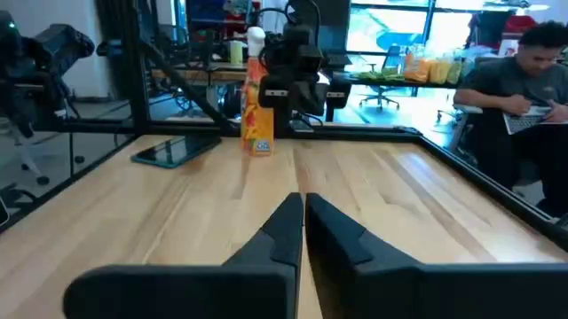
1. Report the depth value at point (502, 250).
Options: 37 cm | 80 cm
37 cm
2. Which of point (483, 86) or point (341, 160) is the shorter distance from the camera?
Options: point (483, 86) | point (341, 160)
point (341, 160)
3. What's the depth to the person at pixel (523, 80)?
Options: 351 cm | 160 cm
160 cm
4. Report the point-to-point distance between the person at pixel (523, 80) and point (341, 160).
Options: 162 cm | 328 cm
162 cm
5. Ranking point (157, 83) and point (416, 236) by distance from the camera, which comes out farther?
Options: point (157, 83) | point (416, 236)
point (157, 83)
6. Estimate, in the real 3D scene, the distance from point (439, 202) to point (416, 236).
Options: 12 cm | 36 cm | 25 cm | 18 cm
12 cm
